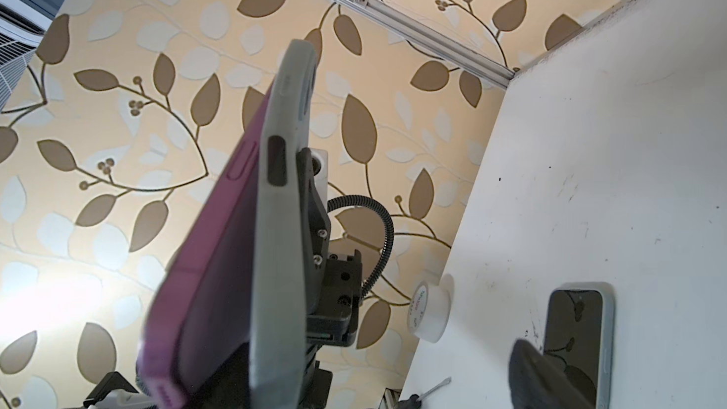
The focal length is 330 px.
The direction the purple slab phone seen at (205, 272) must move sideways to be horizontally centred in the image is right.
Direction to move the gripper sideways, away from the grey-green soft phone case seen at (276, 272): right.
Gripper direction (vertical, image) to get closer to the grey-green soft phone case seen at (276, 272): up.
